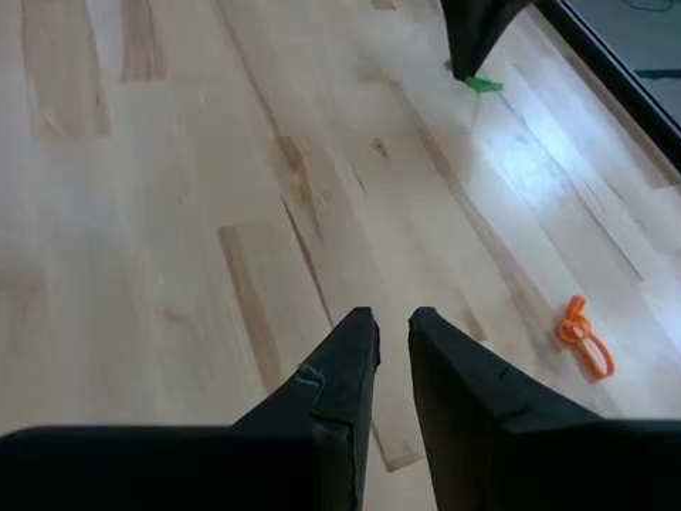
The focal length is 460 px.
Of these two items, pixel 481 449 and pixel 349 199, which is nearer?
pixel 481 449

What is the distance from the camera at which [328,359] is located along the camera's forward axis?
0.253 feet

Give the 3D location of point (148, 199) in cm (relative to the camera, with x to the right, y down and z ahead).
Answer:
(-11.1, -3.2, 26.9)

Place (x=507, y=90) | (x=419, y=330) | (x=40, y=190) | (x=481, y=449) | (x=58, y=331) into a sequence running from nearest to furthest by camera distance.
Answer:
1. (x=481, y=449)
2. (x=419, y=330)
3. (x=58, y=331)
4. (x=40, y=190)
5. (x=507, y=90)

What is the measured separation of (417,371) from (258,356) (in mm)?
153

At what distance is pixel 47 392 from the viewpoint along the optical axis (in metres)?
0.207

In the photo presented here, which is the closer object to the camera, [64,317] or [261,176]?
[64,317]

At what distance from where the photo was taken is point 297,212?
0.287m

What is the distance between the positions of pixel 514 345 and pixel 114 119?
0.284 meters

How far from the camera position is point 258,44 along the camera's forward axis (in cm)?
36.4

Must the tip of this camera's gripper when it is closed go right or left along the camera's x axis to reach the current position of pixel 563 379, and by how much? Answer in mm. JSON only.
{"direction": "right", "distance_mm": 118}

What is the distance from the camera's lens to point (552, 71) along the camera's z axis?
1.444 ft

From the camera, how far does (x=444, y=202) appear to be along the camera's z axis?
0.319m

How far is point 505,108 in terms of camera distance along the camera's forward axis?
392 millimetres

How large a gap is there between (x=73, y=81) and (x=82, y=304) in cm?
16.3

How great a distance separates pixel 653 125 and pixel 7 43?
0.522 m

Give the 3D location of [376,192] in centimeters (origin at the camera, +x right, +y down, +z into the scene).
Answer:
(2.5, -4.2, 31.0)

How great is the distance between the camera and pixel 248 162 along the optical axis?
0.984ft

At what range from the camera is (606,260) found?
324mm

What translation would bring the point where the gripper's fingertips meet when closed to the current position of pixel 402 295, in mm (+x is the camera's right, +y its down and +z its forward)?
(23, 6, 164)

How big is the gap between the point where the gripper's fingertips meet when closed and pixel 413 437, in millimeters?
144

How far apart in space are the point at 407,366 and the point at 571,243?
0.164m

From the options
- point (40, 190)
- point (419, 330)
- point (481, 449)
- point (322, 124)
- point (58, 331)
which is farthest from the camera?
point (322, 124)

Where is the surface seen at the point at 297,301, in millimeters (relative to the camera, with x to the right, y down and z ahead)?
(-24, 25, 256)

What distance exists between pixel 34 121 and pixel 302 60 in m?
0.191

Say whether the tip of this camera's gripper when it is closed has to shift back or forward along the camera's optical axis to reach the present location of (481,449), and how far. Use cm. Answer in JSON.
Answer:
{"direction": "back", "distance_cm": 4.5}

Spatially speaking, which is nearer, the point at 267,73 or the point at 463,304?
the point at 463,304
